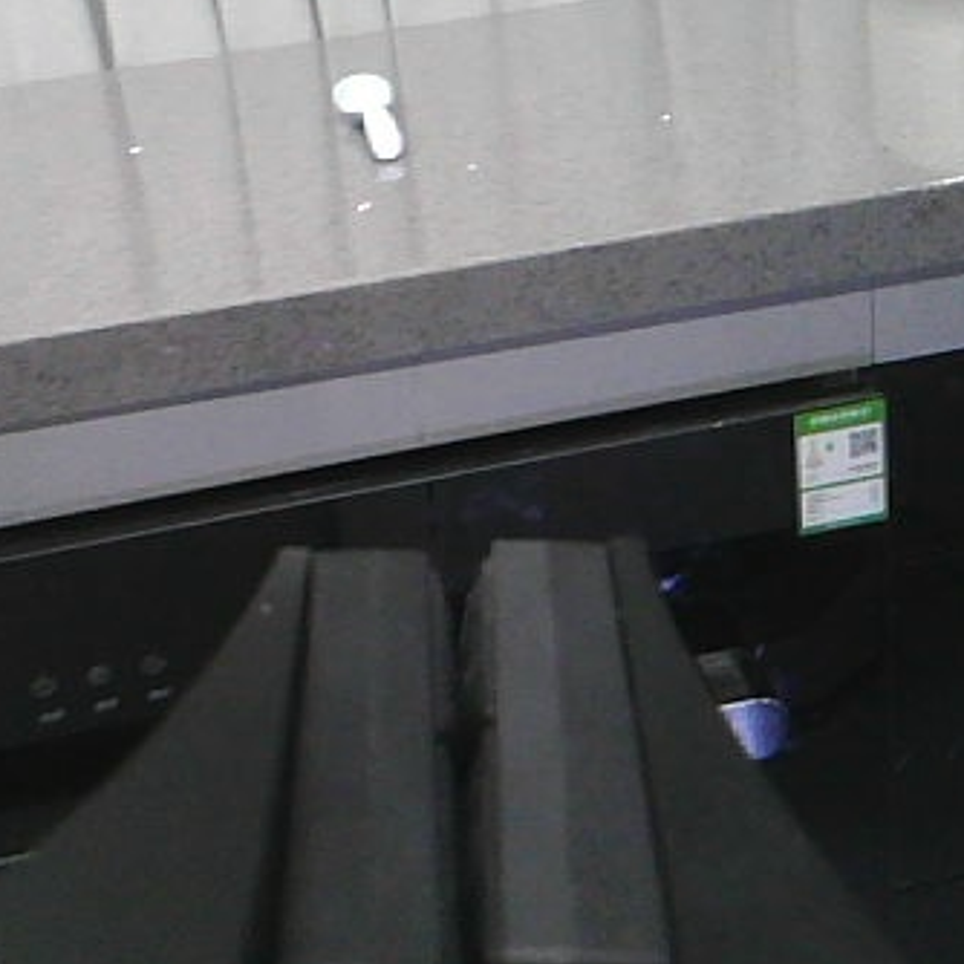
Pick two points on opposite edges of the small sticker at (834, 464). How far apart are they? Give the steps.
Physical span ≈ 4.4 cm
Edge pixels: (799, 467), (885, 462)
Span in the image = √((885 − 799)² + (467 − 462)²) = 86 px
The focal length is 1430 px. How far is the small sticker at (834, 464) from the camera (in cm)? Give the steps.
Distance from the camera = focal length × physical span / span in the image = 1430 × 4.4 / 86 = 73.2 cm
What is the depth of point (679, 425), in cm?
67.6
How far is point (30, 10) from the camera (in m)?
1.207
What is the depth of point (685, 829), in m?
0.082
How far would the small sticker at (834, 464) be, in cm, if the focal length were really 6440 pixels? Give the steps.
Distance from the camera = focal length × physical span / span in the image = 6440 × 4.4 / 86 = 329.5 cm
